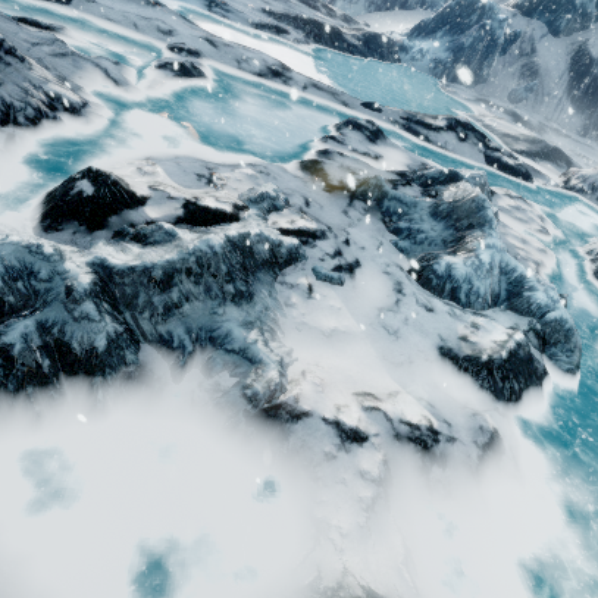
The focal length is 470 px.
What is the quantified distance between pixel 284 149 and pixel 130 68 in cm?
378

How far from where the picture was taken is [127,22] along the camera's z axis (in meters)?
12.8

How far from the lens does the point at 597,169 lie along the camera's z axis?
59.4 feet

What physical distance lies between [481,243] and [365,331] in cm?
303

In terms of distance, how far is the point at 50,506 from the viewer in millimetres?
3478

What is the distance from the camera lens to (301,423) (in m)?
4.31

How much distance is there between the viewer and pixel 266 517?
3.86 meters

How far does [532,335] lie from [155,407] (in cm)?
533

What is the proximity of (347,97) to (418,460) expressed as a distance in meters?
13.5

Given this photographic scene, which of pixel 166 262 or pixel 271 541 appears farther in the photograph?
pixel 166 262

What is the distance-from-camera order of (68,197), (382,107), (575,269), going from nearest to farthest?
(68,197)
(575,269)
(382,107)

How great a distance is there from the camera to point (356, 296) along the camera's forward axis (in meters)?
6.33

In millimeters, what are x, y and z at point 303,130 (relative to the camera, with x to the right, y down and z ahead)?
(153, -4547, 12285)

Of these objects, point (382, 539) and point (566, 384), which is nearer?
point (382, 539)

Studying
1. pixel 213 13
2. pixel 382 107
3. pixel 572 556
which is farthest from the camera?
pixel 213 13

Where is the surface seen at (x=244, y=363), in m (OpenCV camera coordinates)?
(-0.51, 0.60, 4.64)

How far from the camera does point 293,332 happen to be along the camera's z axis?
534 centimetres

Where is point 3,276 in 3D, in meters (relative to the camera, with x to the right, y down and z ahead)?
(-2.40, -0.20, 4.02)

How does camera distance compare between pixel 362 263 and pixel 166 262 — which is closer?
pixel 166 262

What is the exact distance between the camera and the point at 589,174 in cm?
1784

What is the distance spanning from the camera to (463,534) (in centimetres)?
425

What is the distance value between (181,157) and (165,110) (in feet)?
8.93

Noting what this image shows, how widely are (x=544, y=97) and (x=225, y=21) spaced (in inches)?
988
